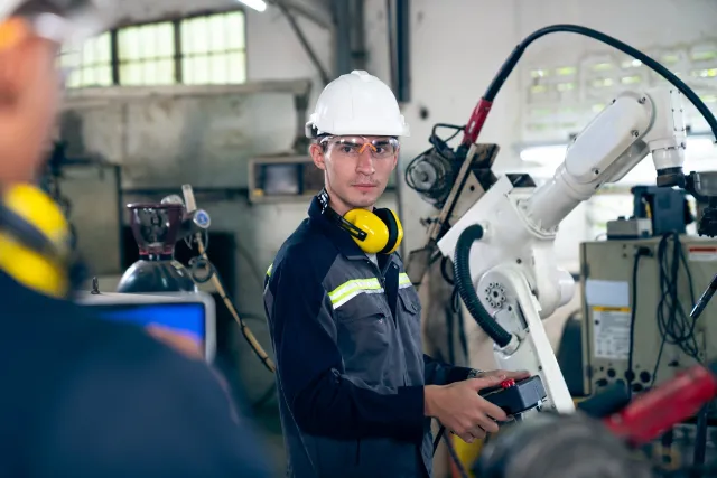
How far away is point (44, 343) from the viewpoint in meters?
0.51

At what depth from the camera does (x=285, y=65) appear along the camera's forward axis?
5273mm

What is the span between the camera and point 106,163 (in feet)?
18.4

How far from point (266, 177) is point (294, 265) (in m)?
3.58

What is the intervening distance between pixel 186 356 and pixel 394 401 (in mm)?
1031

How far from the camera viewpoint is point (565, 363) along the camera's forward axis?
4.23 m

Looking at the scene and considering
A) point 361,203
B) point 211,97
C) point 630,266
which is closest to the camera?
point 361,203

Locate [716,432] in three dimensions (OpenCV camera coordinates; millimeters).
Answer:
(1346, 729, 2834)

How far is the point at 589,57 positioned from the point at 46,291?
13.8 ft

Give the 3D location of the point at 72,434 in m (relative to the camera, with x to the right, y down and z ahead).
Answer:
(-0.18, 0.13, 0.49)

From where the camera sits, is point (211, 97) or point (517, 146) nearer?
point (517, 146)

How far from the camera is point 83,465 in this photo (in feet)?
1.59

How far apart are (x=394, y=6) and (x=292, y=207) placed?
1.51 meters

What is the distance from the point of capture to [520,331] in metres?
2.06

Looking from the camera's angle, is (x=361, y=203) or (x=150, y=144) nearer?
(x=361, y=203)

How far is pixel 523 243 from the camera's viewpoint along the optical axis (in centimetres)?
216

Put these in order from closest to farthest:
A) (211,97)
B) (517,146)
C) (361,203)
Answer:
1. (361,203)
2. (517,146)
3. (211,97)

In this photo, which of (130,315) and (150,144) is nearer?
(130,315)

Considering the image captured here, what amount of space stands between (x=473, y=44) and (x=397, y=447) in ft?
11.7

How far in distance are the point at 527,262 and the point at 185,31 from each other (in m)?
4.18

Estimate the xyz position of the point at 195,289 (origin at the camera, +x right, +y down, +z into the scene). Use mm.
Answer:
(-701, 217, 3240)

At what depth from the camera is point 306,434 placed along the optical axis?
1605mm

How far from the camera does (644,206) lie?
339cm
